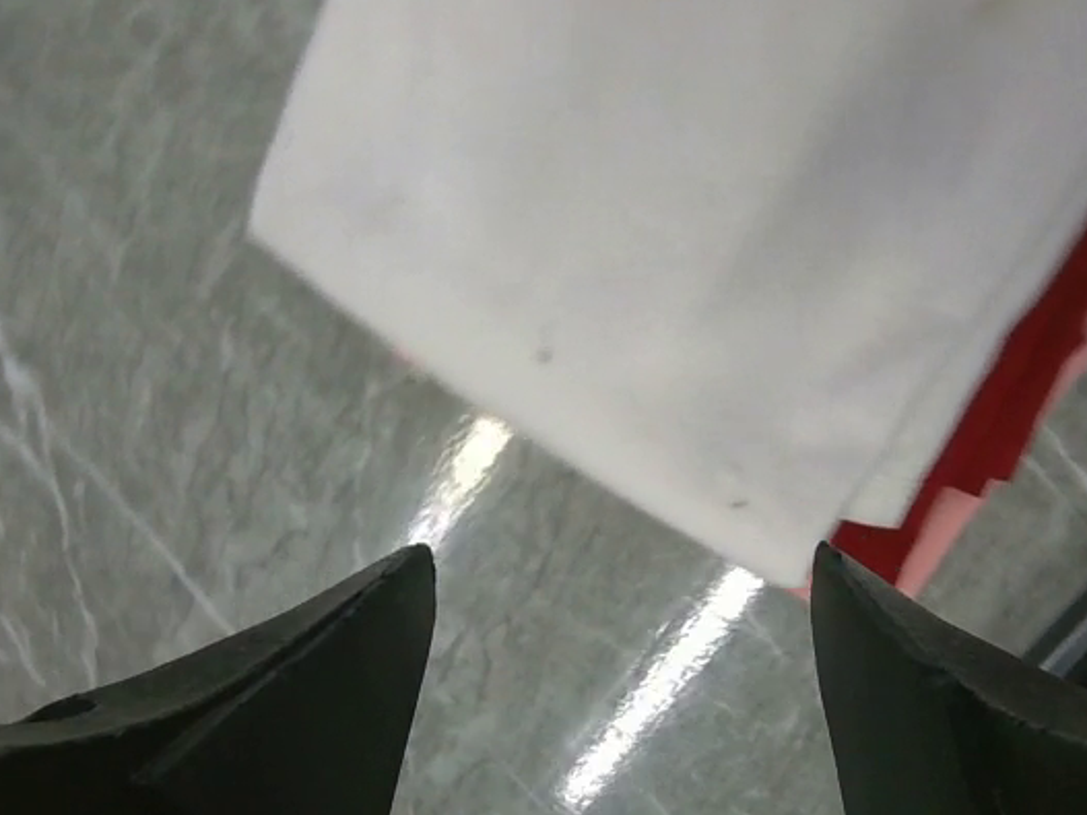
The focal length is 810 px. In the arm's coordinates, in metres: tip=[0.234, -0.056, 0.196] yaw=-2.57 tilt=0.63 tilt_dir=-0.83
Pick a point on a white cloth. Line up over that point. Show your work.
White cloth: at (720, 234)
Going straight down, the gripper lands at: (678, 439)
Offset right in the image ≈ 0.012 m
Offset up in the image ≈ 0.061 m
Image right, in the arm's axes = (cos(yaw), sin(yaw)) = (cos(-2.57), sin(-2.57)) = (-0.841, -0.541)
Image up, in the arm's axes = (-sin(yaw), cos(yaw)) = (0.541, -0.841)
Move = offset right × image right + offset up × image up = 0.012 × (-0.841, -0.541) + 0.061 × (0.541, -0.841) = (0.023, -0.058) m
Target = tip + move = (0.234, -0.056) + (0.023, -0.058) = (0.257, -0.114) m
Distance to move = √(0.023² + (-0.058)²) = 0.062 m
Lined up already (within 0.02 m)? 0.062 ≥ 0.02, so no
